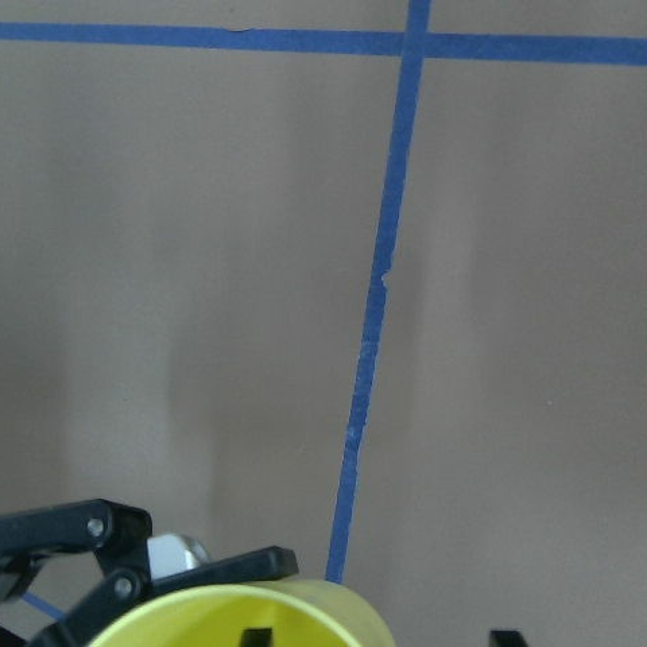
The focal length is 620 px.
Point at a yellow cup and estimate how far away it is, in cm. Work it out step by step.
Pixel: (293, 603)
Opposite edges: (130, 613), (375, 613)
Span in pixels = 375 − 130 = 245 px
Physical span ≈ 7.2 cm
Depth = focal length × physical span ÷ span in pixels = 620 × 7.2 ÷ 245 = 18.2 cm
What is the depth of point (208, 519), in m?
0.370
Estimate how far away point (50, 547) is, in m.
0.186
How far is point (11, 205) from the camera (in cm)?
40.4
